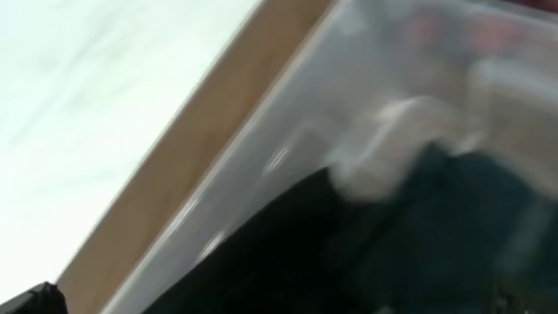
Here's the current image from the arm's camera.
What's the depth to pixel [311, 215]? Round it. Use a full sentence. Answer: From where the picture was taken, pixel [311, 215] is about 32 cm away.
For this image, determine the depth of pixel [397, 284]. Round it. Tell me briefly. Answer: The distance from the camera to pixel [397, 284] is 28 cm.
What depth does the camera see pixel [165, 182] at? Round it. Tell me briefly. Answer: The distance from the camera to pixel [165, 182] is 49 cm.
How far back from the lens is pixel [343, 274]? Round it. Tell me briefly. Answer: The range from the camera to pixel [343, 274] is 30 cm.
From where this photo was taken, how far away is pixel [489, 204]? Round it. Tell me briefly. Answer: The scene depth at pixel [489, 204] is 28 cm.
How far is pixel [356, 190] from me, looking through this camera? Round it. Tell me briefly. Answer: The photo places pixel [356, 190] at a depth of 38 cm.
